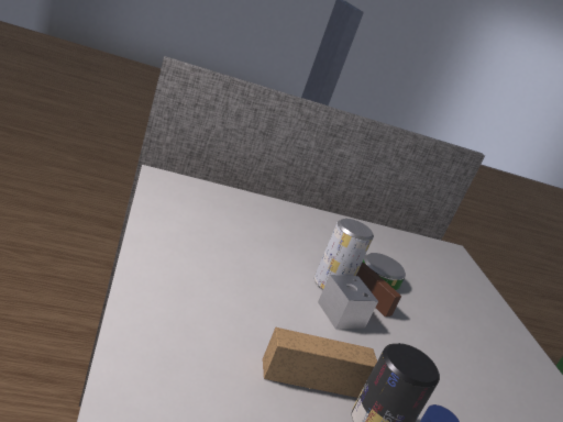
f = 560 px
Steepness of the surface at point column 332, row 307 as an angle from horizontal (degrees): 90
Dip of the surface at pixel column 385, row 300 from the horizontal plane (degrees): 90
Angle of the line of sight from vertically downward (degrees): 66
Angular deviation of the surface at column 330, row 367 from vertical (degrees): 0
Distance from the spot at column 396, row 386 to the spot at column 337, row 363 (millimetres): 95
